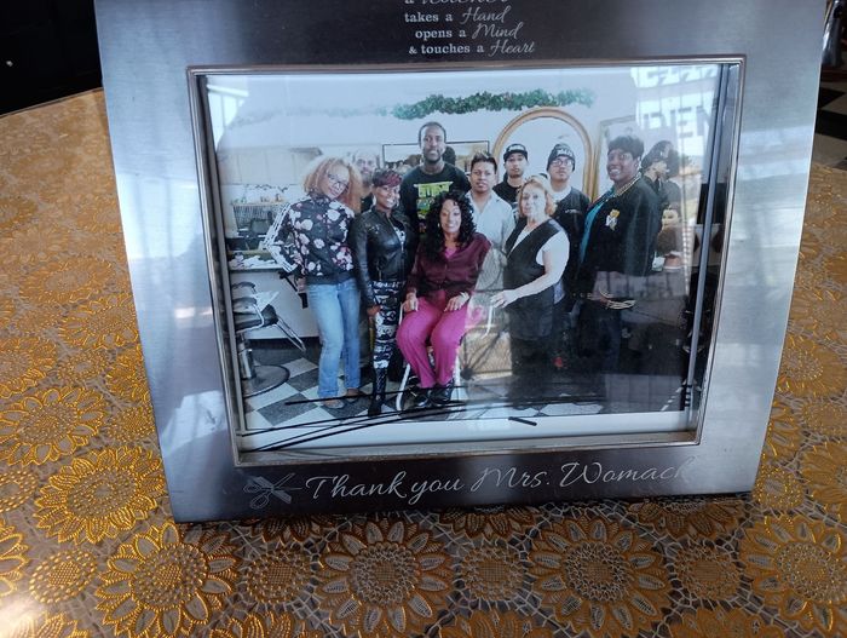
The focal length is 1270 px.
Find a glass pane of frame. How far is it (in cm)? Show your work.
Position in the image: (490, 295)
Opposite edges: (218, 274), (722, 234)
Size in pixels = √((722 − 218)² + (274 − 234)²) = 506 px
True size ≈ 17.2 cm
Depth = focal length × true size ÷ size in pixels = 1270 × 17.2 ÷ 506 = 43.2 cm
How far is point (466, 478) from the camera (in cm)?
45.5
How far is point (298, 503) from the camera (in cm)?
45.5
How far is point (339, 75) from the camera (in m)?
0.40
